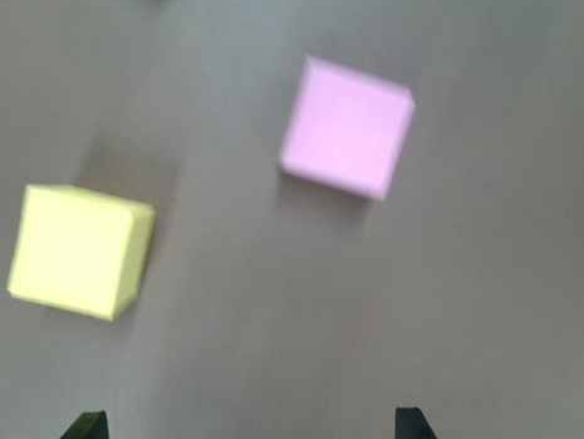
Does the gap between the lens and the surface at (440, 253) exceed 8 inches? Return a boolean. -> true
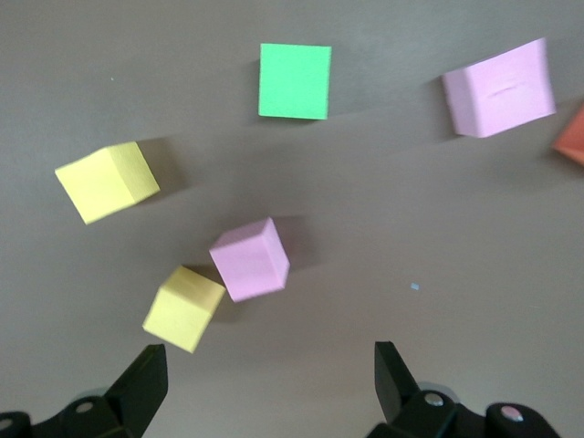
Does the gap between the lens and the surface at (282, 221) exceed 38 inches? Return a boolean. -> false
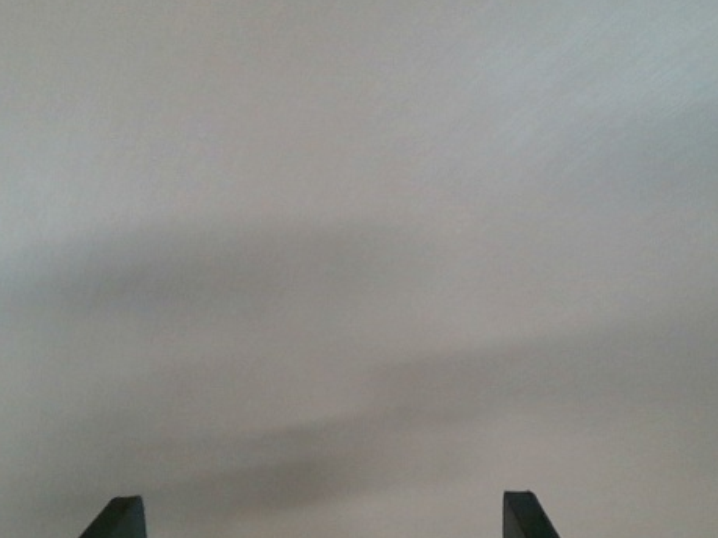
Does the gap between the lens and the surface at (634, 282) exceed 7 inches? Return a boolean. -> true
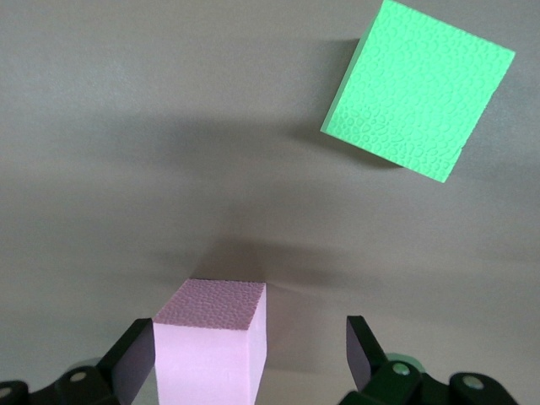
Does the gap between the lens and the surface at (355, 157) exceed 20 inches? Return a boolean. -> false
